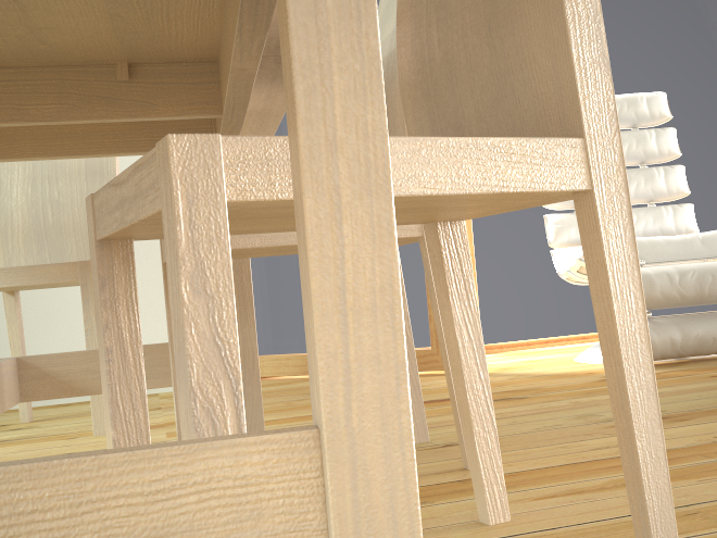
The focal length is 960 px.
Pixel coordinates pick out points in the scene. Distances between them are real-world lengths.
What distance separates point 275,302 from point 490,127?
255cm

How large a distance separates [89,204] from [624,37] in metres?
3.46

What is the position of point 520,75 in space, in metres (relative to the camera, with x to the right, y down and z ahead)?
(0.17, -0.20, 0.97)

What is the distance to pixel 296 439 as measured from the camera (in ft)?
1.89

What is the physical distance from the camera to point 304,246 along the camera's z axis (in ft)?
1.89

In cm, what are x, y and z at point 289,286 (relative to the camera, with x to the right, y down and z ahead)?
(-25, 6, 350)

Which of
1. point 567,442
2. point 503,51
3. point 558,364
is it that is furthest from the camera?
point 558,364

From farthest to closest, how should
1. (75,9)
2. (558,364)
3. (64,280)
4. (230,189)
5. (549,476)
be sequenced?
1. (558,364)
2. (64,280)
3. (549,476)
4. (75,9)
5. (230,189)

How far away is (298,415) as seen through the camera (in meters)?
2.47

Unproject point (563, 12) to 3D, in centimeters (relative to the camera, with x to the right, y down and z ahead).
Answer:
(19, -24, 89)

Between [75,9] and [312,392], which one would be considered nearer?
[312,392]

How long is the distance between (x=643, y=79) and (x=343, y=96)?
3.80 meters

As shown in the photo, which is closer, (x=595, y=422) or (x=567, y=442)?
(x=567, y=442)

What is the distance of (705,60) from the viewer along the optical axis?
4157mm

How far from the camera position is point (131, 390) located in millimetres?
1053

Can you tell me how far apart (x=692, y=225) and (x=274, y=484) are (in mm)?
3145

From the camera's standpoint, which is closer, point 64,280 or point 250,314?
point 250,314

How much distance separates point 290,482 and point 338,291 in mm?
117

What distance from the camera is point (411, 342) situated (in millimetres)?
1878

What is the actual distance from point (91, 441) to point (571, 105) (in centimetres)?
177

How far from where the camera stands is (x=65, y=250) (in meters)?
2.85

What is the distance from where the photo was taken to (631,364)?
906 mm

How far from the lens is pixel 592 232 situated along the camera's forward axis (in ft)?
2.98
